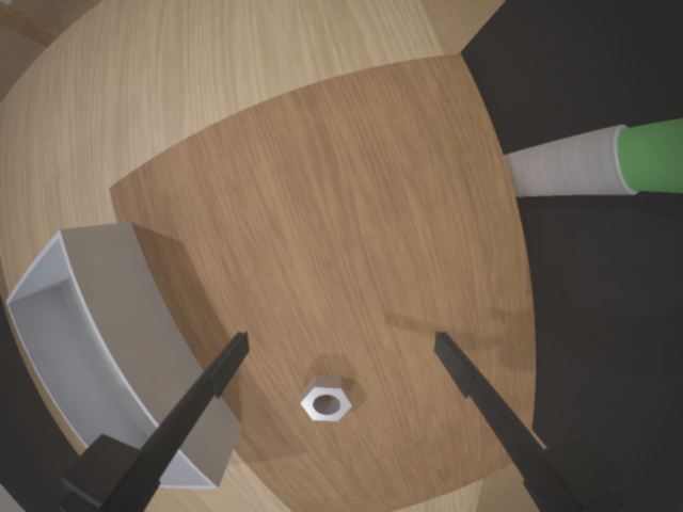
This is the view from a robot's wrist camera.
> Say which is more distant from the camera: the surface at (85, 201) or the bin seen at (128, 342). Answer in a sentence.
The surface at (85, 201) is farther.
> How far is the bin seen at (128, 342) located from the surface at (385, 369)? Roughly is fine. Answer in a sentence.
That's roughly 0.22 m.
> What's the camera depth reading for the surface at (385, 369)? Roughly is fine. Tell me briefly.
0.23 m.
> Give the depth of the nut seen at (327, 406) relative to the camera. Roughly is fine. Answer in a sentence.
It's roughly 0.23 m from the lens.
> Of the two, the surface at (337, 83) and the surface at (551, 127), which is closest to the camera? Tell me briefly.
Closer: the surface at (337, 83)
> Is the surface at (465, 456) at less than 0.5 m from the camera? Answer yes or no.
yes
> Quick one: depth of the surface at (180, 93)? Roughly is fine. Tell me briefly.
Estimated at 0.19 m.
